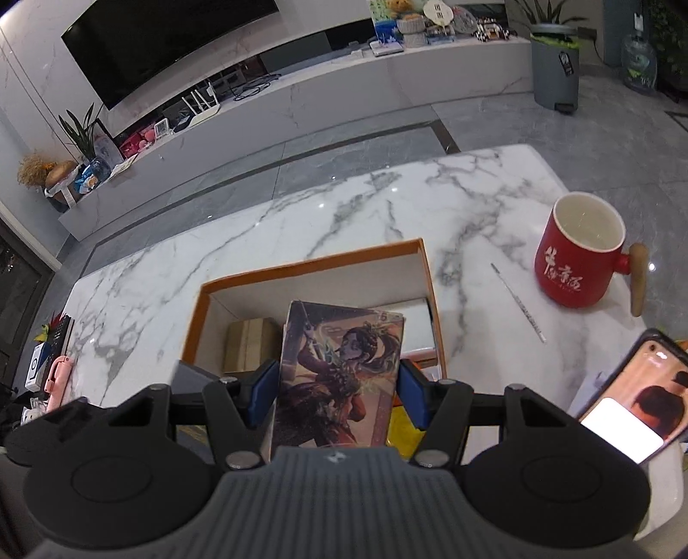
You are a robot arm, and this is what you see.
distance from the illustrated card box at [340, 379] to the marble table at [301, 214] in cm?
40.9 centimetres.
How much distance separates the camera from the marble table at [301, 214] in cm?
50.0 centimetres.
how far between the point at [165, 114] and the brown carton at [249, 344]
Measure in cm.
199.7 centimetres.
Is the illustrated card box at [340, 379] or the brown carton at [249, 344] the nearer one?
The illustrated card box.
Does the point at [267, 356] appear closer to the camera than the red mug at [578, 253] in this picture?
No.
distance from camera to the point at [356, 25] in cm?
128.5 centimetres.
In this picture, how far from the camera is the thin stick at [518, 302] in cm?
30.5 centimetres.
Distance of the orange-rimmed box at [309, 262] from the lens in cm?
27.3 centimetres.
